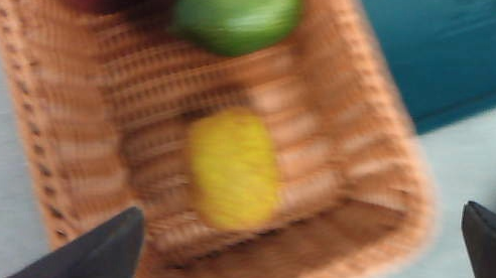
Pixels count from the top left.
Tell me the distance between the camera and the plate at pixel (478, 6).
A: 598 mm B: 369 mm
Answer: B
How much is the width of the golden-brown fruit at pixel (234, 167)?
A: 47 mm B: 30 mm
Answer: A
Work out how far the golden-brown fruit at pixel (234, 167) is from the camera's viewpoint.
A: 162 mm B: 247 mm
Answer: B
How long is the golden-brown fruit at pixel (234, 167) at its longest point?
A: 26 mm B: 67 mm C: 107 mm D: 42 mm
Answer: B
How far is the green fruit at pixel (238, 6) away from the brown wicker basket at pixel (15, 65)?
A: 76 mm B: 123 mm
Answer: B
